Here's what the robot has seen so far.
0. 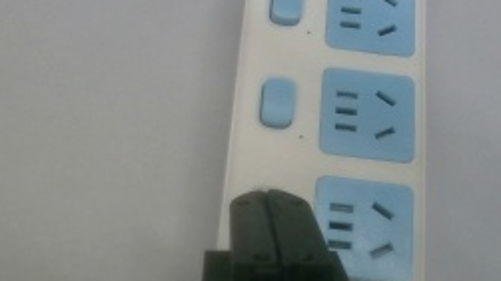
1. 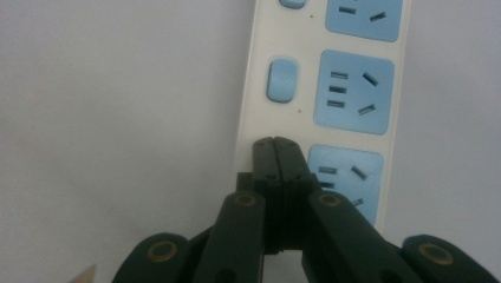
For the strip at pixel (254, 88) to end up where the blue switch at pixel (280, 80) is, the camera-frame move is 1cm right, 0cm up and 0cm back.
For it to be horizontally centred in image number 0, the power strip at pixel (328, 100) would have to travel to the left.
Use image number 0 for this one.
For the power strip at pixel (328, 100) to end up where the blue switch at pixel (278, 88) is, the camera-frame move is 2cm left, 0cm up and 0cm back.
